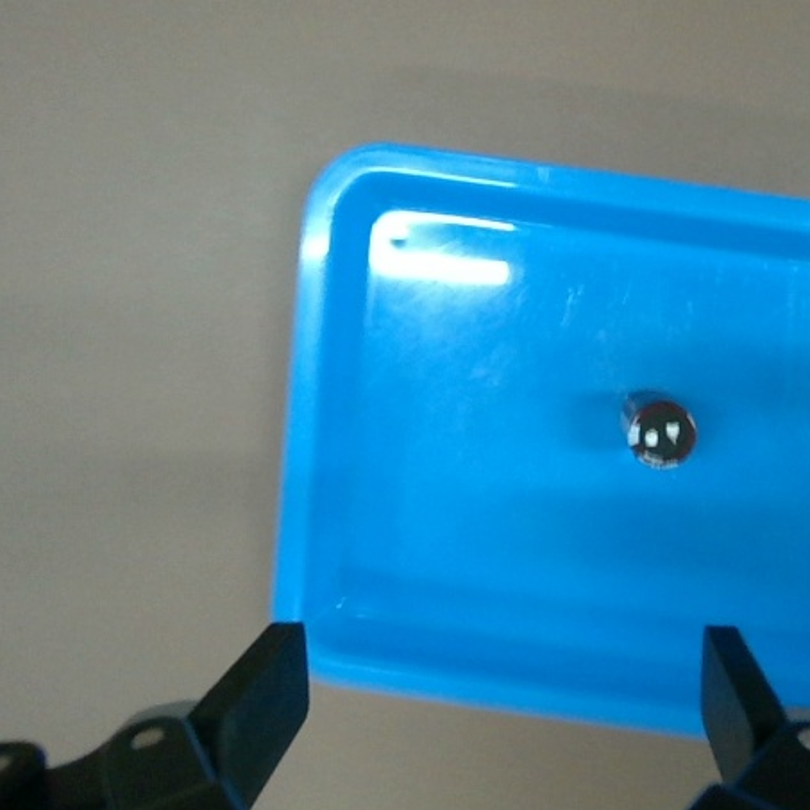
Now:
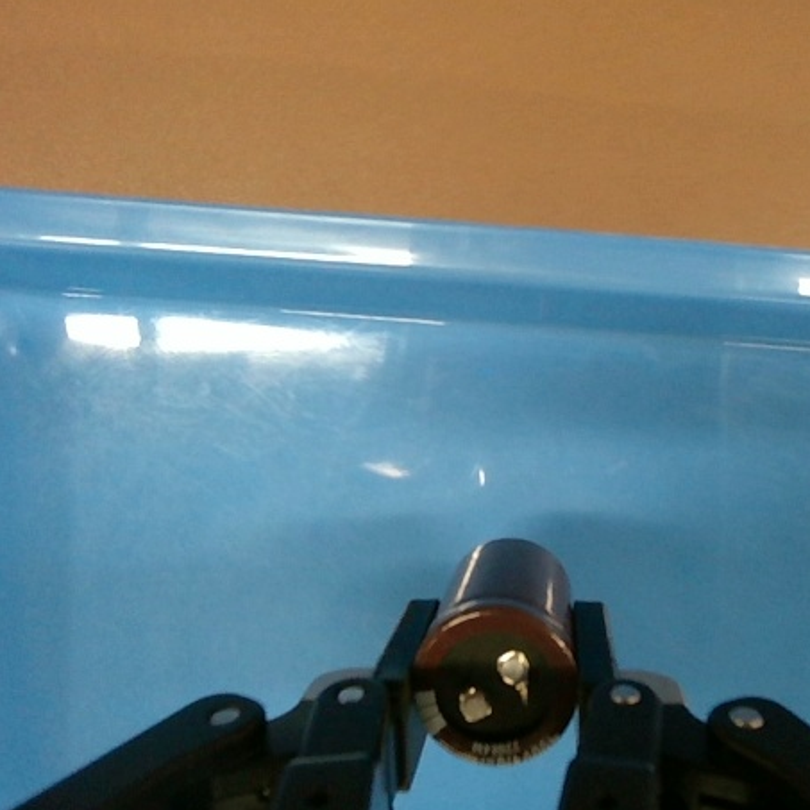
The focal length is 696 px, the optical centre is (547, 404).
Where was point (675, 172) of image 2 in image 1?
[788, 152]
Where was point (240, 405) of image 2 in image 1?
[514, 274]
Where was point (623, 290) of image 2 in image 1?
[755, 221]
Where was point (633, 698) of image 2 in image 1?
on the gripper
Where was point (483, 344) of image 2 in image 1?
[661, 249]
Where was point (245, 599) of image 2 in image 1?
[504, 391]
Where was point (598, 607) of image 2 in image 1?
on the gripper
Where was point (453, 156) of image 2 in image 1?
[654, 133]
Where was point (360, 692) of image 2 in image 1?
on the gripper
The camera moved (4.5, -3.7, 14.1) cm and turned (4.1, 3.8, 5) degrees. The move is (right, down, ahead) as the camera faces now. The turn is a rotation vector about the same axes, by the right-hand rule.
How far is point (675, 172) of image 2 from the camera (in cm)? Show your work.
Match in image 1: (788, 152)
Lens distortion: small
With the camera's turn undone = (788, 152) rotated by (-4.1, -3.8, -5) degrees = (713, 194)
Disparity in x = 713 - 675 = 38 px
Pixels from centre = 713 - 547 = 166 px
Depth = (focal length * move right - pixels from centre * move ahead) / disparity = (696 * 4.5 - 166 * 14.1) / 38 = (3132 - 2340.6) / 38 = 791.4 / 38 = 20.8 cm
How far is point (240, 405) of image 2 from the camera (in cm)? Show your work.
Match in image 1: (514, 274)
Lens distortion: small
With the camera's turn undone = (514, 274) rotated by (-4.1, -3.8, -5) degrees = (459, 330)
Disparity in x = 459 - 240 = 219 px
Pixels from centre = 459 - 547 = -88 px
Depth = (focal length * move right - pixels from centre * move ahead) / disparity = (696 * 4.5 - (-88) * 14.1) / 219 = (3132 - (-1240.8)) / 219 = 4372.8 / 219 = 20.0 cm
